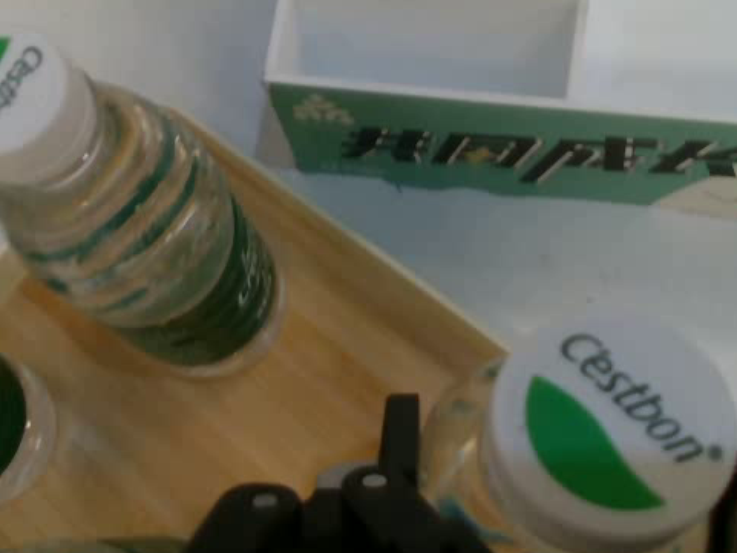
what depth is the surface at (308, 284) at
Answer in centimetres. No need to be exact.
Its depth is about 38 cm.
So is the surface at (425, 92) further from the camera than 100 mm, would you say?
yes
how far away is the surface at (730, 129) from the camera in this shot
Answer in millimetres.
It's roughly 301 mm from the lens.
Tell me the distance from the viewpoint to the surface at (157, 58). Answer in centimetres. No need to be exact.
It's about 42 cm away.
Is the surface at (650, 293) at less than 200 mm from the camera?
no
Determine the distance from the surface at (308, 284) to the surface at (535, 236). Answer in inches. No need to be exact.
Looks like 4 in.
